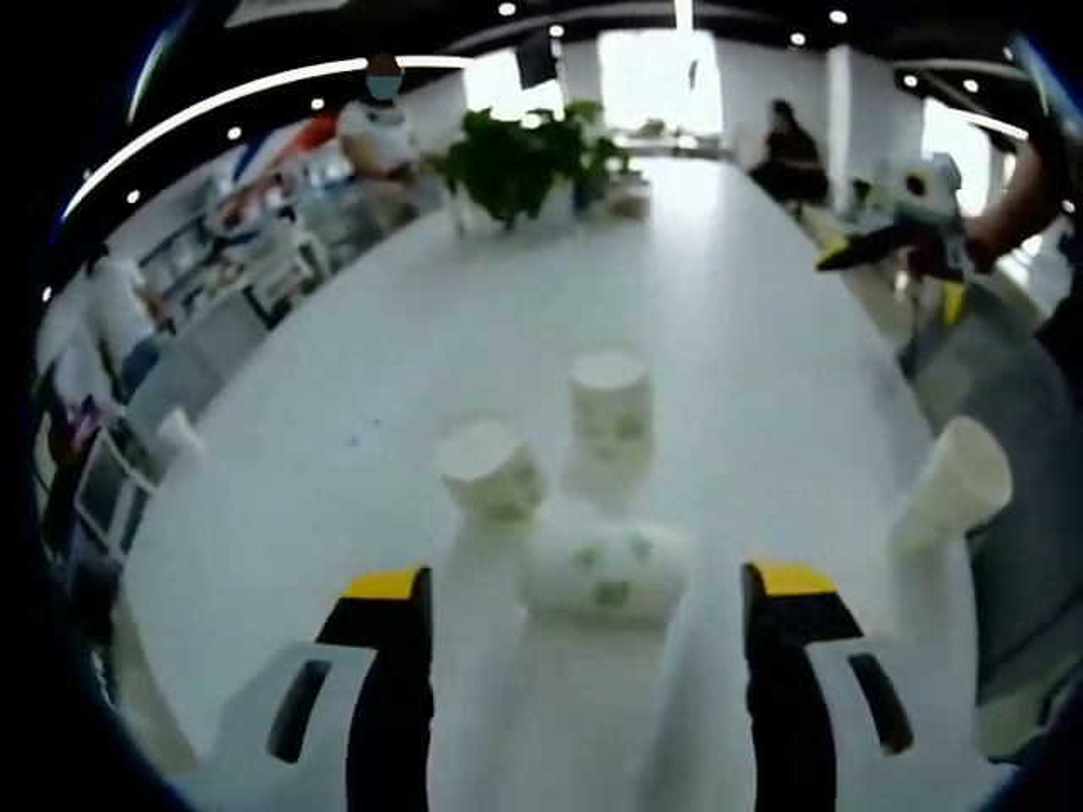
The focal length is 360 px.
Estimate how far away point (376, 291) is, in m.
0.62
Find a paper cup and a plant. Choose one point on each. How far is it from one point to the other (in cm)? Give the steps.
Paper cup: pixel (491, 472), depth: about 18.5 cm
Plant: pixel (505, 164), depth: about 52.7 cm
Offset in the image plane: about 49.3 cm
Depth offset = 52.7 - 18.5 = 34.2 cm
Total distance = sqrt(offset in the image plane^2 + depth offset^2) = sqrt(49.3^2 + 34.2^2) = 60.0 cm
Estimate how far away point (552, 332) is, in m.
0.41
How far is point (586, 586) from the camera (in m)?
0.17
